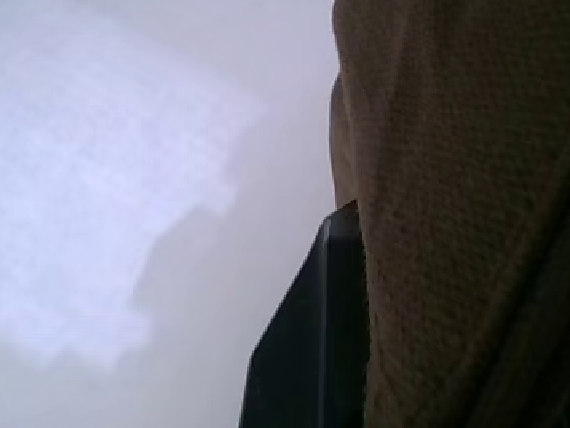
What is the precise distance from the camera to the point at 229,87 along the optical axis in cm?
75.3

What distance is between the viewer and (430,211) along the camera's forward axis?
0.06m

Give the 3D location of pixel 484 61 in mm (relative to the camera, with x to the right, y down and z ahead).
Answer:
(20, -15, 60)

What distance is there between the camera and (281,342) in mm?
70

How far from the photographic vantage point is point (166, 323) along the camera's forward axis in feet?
2.29

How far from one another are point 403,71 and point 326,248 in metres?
0.02

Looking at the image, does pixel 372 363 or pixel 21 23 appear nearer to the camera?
pixel 372 363

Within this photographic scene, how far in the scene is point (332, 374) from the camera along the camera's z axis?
0.211ft

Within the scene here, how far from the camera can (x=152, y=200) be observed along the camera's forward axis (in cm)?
72.5

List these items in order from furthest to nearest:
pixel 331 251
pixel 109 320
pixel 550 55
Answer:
pixel 109 320
pixel 331 251
pixel 550 55

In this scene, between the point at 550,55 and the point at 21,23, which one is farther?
the point at 21,23

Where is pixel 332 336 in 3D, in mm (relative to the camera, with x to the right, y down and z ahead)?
(5, 13, 67)

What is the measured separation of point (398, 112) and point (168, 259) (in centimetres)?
66.0

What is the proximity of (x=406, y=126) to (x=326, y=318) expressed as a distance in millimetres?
23

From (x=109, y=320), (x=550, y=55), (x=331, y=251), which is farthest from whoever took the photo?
(x=109, y=320)

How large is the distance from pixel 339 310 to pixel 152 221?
0.67 meters

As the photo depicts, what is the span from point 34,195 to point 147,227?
13.0cm

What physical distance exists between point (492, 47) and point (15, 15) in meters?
0.81

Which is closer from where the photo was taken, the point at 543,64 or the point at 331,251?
the point at 543,64

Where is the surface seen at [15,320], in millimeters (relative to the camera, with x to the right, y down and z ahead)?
(-282, 111, 692)

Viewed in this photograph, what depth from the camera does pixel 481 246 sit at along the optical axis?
0.185 ft

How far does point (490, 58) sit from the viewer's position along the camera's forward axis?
0.06m

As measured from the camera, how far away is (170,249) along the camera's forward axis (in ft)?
2.35
